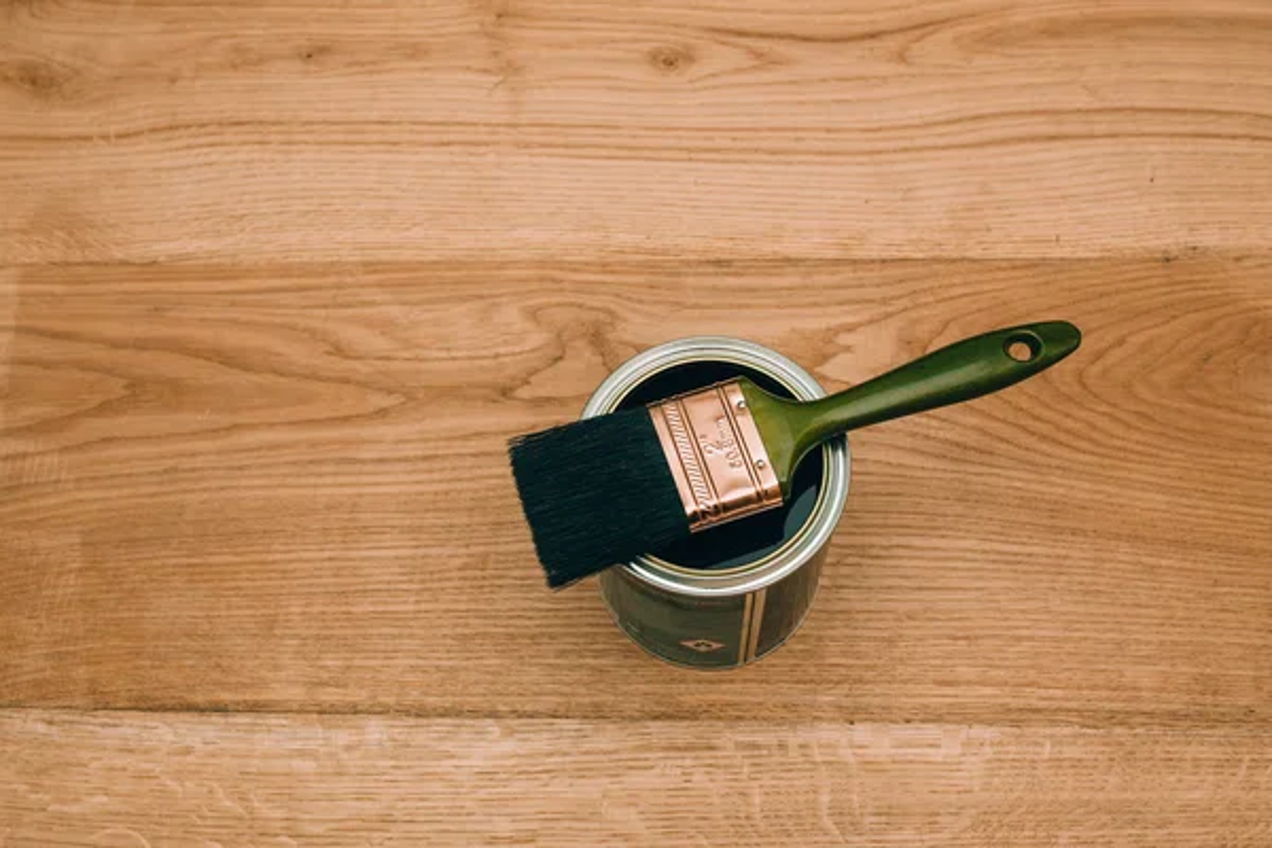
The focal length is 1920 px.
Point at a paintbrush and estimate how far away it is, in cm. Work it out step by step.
Location: (730, 448)
Endpoints: (526, 516), (1078, 333)
Size in the image = sqrt((1078 - 526)^2 + (516 - 333)^2) = 582 px
Physical size ≈ 22.7 cm
Depth = focal length * physical size / size in the image = 1920 * 22.7 / 582 = 74.9 cm
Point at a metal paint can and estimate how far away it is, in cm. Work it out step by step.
Location: (732, 558)
Endpoints: (723, 664), (728, 338)
Size in the image = sqrt((728 - 723)^2 + (664 - 338)^2) = 326 px
Physical size ≈ 13.1 cm
Depth = focal length * physical size / size in the image = 1920 * 13.1 / 326 = 77.2 cm
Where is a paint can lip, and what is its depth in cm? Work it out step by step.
Location: (829, 452)
Endpoints: (687, 338), (776, 579)
Size in the image = sqrt((776 - 687)^2 + (579 - 338)^2) = 257 px
Physical size ≈ 10.3 cm
Depth = focal length * physical size / size in the image = 1920 * 10.3 / 257 = 76.9 cm
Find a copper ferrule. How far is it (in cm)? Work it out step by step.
Location: (715, 454)
Endpoints: (687, 395), (743, 516)
Size in the image = sqrt((743 - 687)^2 + (516 - 395)^2) = 133 px
Physical size ≈ 5.2 cm
Depth = focal length * physical size / size in the image = 1920 * 5.2 / 133 = 75.1 cm
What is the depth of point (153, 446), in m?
0.895
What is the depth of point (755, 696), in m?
0.846
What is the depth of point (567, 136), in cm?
95.7
